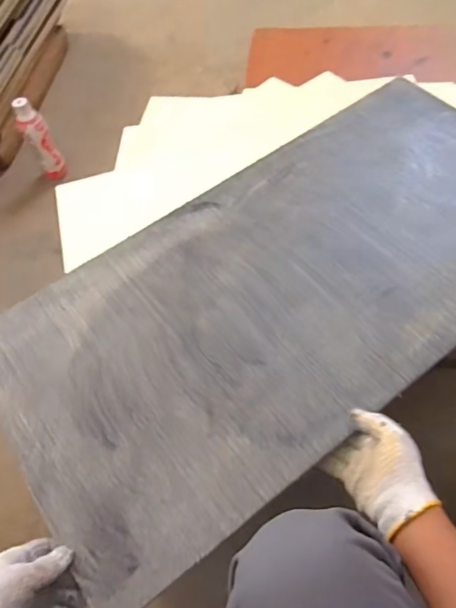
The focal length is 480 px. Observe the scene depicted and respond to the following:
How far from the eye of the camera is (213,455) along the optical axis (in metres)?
0.593

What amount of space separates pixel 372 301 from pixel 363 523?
328mm

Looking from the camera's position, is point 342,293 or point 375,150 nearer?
point 342,293

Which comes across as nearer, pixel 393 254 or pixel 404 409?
pixel 393 254

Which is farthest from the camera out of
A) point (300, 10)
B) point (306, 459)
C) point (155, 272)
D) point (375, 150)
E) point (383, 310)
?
point (300, 10)

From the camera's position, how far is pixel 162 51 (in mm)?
1590

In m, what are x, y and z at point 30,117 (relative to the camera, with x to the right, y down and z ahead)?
(-0.444, -0.422, 1.187)

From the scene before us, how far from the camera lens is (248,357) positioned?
26.00 inches

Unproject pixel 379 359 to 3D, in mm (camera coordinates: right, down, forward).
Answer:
(210, 78, 636)

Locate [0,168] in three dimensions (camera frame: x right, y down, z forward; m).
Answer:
(-0.582, -0.345, 1.341)

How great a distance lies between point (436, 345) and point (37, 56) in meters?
1.382

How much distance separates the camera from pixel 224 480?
1.880 feet

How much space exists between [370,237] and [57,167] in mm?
891

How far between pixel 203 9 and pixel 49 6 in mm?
514

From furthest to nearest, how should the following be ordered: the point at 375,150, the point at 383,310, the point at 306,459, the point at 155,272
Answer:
the point at 375,150
the point at 155,272
the point at 383,310
the point at 306,459

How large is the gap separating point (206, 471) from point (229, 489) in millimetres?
38

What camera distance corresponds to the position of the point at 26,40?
1411 mm

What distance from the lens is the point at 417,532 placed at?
450mm

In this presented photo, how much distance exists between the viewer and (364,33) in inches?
52.01

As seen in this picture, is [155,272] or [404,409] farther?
[404,409]

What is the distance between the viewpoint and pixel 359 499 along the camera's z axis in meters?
0.511

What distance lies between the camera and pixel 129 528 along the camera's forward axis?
55.5cm

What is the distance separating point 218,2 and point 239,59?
0.408 metres
